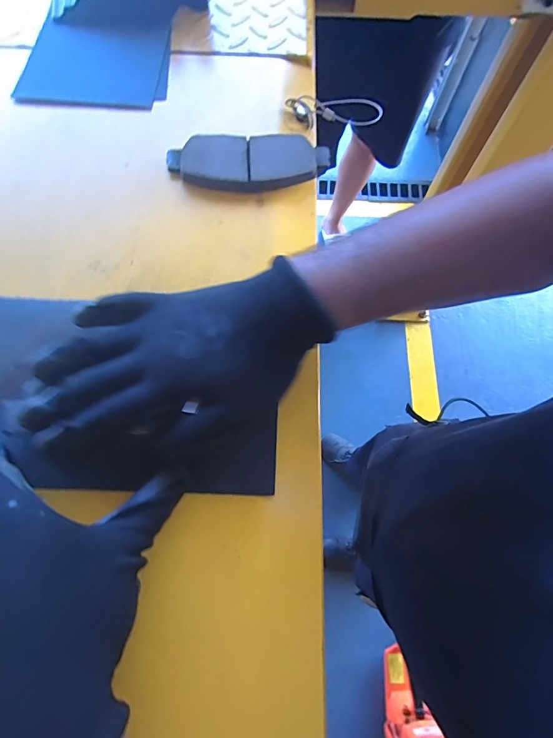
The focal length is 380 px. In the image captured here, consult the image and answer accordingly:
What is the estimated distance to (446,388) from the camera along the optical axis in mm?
1545

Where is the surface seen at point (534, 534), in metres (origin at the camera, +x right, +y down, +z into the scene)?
(0.152, 0.097, 0.224)

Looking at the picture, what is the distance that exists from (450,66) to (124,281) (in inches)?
79.88

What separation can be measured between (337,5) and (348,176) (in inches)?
26.44

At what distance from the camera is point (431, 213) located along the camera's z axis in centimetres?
25.5

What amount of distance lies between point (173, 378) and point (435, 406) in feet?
4.817

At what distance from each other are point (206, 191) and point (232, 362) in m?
0.194

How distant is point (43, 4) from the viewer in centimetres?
43.5

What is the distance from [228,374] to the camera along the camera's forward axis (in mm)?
226

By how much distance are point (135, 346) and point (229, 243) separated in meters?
0.130

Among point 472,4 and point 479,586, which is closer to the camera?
point 479,586

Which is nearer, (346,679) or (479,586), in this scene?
(479,586)

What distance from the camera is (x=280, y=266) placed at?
0.242 m

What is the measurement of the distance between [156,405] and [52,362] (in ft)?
0.273

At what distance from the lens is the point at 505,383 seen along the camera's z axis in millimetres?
1566

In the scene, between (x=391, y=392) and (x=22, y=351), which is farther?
(x=391, y=392)

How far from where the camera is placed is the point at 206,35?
42.5cm

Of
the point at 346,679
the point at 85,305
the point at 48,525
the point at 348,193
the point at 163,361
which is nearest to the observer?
the point at 48,525

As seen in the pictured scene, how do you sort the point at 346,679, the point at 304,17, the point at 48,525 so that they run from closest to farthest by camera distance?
the point at 48,525
the point at 304,17
the point at 346,679

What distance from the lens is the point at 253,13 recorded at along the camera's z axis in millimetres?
428

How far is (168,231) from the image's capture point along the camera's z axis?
32.5 cm

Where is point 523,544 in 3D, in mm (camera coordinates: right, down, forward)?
(148, 106, 228)

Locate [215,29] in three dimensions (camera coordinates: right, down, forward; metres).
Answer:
(-0.068, -0.382, 0.427)
